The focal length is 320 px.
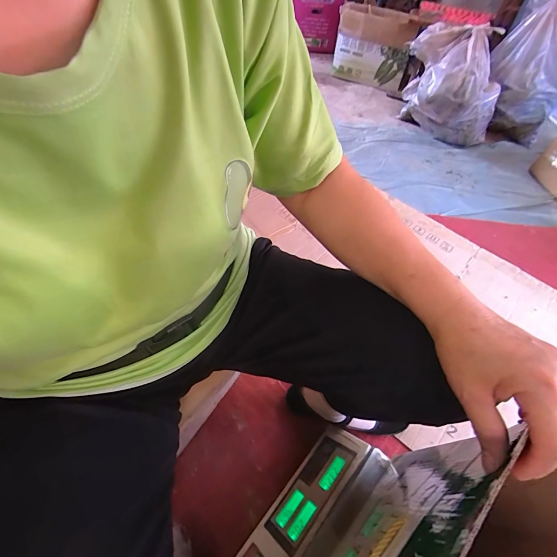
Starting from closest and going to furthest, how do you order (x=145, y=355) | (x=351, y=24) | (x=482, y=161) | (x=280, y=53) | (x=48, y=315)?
(x=48, y=315) → (x=280, y=53) → (x=145, y=355) → (x=482, y=161) → (x=351, y=24)

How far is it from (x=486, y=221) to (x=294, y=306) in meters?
1.04

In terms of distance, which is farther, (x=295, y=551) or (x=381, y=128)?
(x=381, y=128)

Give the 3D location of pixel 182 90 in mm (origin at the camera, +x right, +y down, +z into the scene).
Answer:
(-57, -112, 189)

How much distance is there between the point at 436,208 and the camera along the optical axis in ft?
3.67

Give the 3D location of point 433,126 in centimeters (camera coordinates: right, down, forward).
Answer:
(65.3, -64.1, 133.6)

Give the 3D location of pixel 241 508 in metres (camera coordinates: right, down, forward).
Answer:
(-0.065, 0.406, 0.559)

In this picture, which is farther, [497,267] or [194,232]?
[497,267]

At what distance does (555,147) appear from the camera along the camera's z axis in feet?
3.80

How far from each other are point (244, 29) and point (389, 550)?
1.358 feet

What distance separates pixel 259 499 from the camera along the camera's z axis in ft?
1.85

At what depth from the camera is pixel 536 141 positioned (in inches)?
53.86

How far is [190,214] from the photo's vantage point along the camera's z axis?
23.2 centimetres

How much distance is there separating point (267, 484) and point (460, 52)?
1542 mm

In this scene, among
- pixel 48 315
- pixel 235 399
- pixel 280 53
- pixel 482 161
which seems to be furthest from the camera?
pixel 482 161

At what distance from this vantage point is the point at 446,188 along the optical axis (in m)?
1.16

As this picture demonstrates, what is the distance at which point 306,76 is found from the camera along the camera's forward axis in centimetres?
26.7

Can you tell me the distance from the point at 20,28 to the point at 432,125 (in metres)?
1.53

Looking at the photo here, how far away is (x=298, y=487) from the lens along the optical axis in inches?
21.58

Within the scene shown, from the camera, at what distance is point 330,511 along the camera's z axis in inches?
19.34

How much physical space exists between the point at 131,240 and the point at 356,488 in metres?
0.51

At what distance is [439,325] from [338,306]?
12.2 cm

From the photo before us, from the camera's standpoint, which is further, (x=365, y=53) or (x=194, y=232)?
(x=365, y=53)
